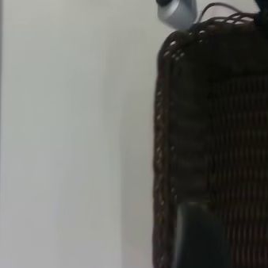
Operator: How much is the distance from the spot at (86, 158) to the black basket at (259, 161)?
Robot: 23.2 cm.
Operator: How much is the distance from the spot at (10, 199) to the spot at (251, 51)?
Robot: 38.5 cm.
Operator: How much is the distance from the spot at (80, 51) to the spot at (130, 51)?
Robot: 7.6 cm.
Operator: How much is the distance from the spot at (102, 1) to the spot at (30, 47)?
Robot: 12.7 cm.
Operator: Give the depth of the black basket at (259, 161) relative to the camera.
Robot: 53.0 cm.
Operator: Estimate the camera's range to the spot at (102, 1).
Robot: 68.3 cm.
